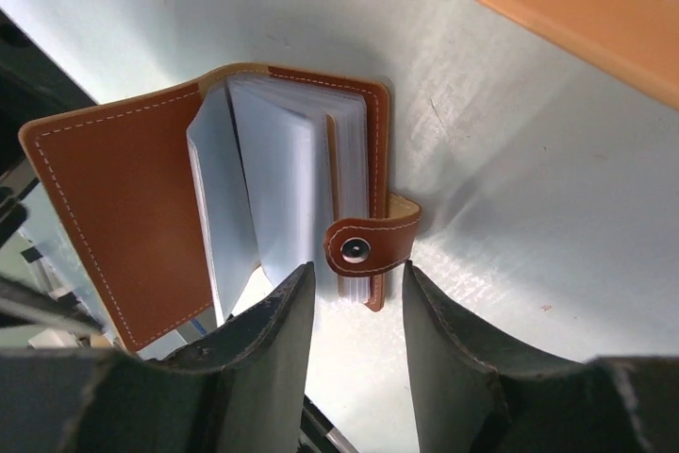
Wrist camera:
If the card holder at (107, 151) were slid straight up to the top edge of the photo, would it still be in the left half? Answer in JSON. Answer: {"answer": "yes"}
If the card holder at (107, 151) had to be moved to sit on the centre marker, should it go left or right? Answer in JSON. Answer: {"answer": "right"}
